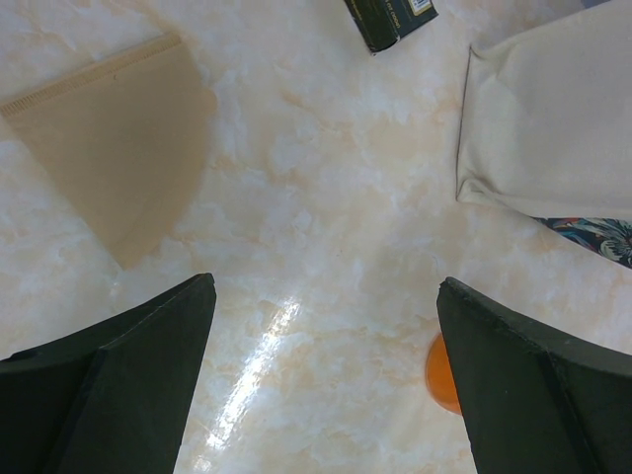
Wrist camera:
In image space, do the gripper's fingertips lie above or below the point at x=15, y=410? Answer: Above
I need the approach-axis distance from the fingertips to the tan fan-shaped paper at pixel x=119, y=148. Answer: About 11.9 cm
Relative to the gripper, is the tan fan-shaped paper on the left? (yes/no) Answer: Yes
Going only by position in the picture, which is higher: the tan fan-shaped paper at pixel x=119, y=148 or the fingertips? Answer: The tan fan-shaped paper at pixel x=119, y=148
